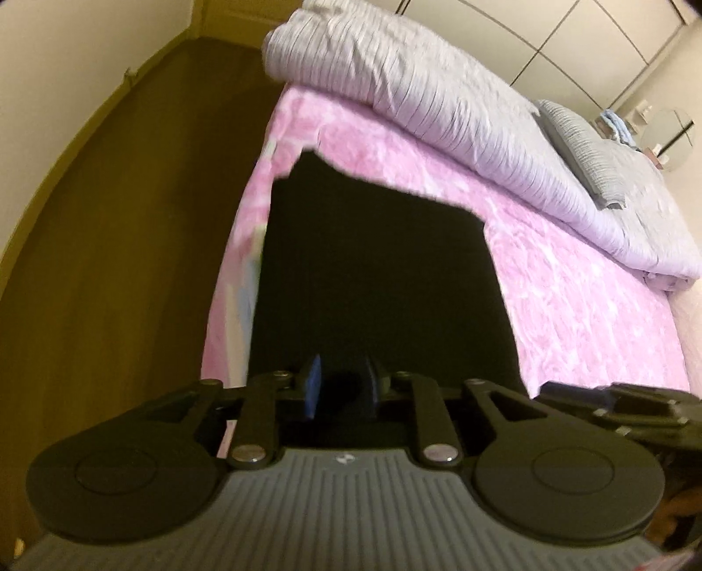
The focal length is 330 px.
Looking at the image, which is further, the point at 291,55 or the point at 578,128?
the point at 578,128

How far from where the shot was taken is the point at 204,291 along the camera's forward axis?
0.844 metres

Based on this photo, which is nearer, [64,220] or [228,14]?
[64,220]

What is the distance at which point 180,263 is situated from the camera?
84.9cm

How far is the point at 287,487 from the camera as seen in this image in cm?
5.0

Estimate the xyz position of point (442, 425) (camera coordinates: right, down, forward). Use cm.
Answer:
(2.3, 3.4, 7.0)

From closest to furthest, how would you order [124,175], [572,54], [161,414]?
1. [161,414]
2. [124,175]
3. [572,54]

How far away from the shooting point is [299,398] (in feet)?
0.303

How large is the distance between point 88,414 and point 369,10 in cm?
126.7

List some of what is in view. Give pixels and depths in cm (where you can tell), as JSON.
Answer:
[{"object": "folded grey-lilac duvet", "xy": [438, 96], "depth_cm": 55.1}, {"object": "grey pillow", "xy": [583, 149], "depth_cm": 72.9}, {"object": "black garment", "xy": [377, 281]}, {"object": "pink rose blanket", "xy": [583, 307], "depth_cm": 63.2}]

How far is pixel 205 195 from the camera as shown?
967 mm

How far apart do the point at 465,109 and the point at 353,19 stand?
1.065 feet

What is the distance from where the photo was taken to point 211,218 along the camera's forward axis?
94.3 centimetres

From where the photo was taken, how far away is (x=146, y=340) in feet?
2.394

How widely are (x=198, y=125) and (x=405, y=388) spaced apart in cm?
129.4

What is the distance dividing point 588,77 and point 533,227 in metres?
1.817

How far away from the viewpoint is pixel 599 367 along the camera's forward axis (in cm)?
56.3

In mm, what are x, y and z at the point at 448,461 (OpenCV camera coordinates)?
(21, 37, 56)
